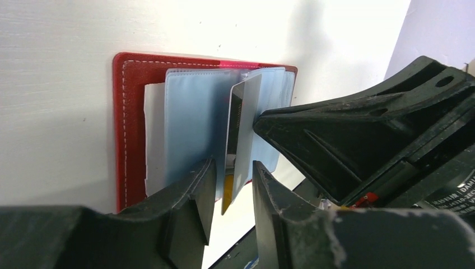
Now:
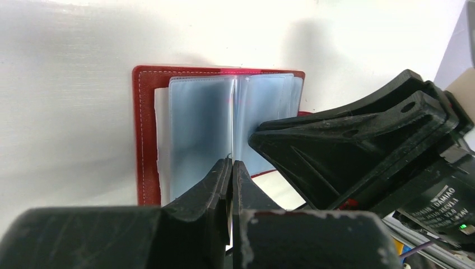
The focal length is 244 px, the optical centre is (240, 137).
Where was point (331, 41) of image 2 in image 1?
[322, 30]
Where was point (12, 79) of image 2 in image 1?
out of view
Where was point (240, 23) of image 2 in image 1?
out of view
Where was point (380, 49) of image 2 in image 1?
[362, 39]
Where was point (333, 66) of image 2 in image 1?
[322, 59]
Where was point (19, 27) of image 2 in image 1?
out of view
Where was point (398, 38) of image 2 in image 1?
[376, 27]
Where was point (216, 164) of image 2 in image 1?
on the gripper
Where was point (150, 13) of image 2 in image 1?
out of view
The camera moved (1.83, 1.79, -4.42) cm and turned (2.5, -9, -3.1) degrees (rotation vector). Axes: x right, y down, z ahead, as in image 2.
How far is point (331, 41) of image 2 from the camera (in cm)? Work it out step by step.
In image 1: (322, 30)
Lens distortion: small
With the camera's turn undone = (322, 30) rotated by (-2.5, 9, 3.1) degrees = (371, 41)
Shift in x = 371 − 331 = 40 px
Pixels from centre = 371 − 240 = 131 px
Depth = (focal length × move right − pixels from centre × move ahead) / shift = (244 × 1.83 − 131 × (-4.42)) / 40 = (446.52 − (-579.02)) / 40 = 1025.54 / 40 = 25.6 cm
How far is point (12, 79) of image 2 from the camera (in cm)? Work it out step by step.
In image 1: out of view, so can't triangulate
Depth ≈ 10.5 cm
